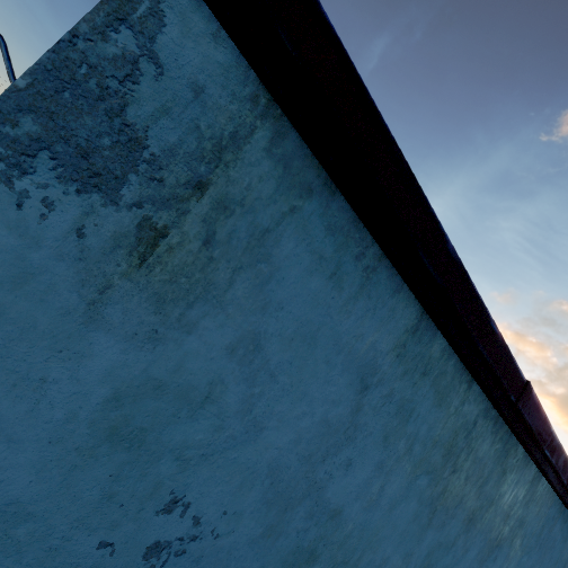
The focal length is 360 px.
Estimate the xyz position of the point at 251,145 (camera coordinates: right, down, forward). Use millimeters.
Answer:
(-104, -444, 1146)

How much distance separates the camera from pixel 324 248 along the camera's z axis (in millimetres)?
1402

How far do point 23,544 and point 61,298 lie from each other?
76cm

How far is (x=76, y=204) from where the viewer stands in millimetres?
925

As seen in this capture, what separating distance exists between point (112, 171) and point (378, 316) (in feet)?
4.02

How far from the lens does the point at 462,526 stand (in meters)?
2.68

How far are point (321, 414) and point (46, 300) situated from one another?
3.85ft

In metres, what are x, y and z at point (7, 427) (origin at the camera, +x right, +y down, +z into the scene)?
(-0.75, 0.39, 0.96)

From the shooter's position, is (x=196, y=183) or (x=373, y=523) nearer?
(x=196, y=183)

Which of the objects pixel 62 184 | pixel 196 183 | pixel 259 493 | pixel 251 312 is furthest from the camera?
pixel 259 493

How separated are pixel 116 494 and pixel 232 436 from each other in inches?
16.6

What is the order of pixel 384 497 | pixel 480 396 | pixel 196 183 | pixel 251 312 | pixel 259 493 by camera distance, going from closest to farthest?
pixel 196 183 → pixel 251 312 → pixel 259 493 → pixel 384 497 → pixel 480 396

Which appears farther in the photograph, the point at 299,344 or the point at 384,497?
the point at 384,497

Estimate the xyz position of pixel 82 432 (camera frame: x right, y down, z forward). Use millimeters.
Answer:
(-608, 446, 1075)

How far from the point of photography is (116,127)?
933 mm

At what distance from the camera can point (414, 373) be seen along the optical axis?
192cm

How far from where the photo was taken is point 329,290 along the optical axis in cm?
147

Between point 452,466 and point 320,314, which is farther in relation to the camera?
point 452,466

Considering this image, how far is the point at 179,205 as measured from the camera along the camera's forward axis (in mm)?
1069

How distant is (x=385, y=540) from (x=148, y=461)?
5.50 feet

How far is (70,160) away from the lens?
90 centimetres

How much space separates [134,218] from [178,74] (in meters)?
0.42

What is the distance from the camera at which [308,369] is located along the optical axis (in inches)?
59.4
